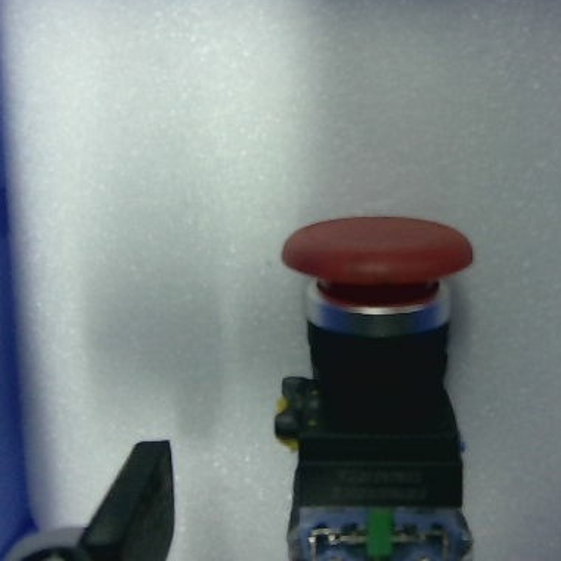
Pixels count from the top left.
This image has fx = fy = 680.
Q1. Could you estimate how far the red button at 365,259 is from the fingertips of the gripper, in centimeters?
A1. 5.8 centimeters away.

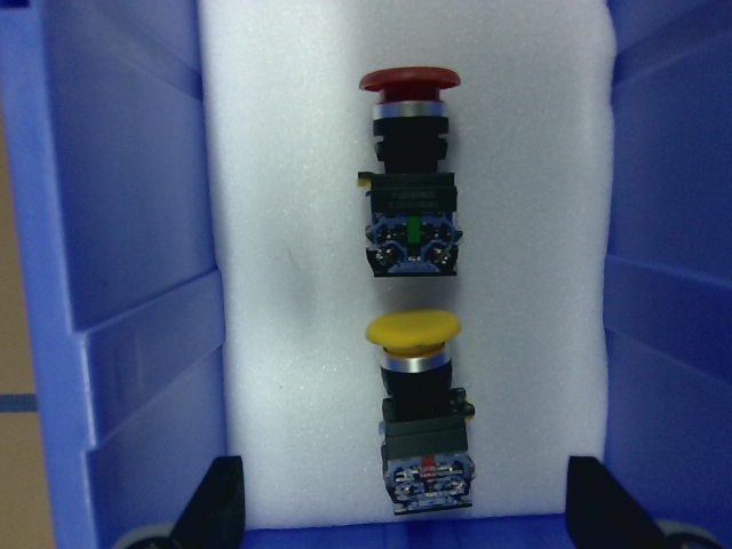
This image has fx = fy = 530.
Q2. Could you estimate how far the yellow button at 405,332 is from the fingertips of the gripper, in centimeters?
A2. 6.2 centimeters away.

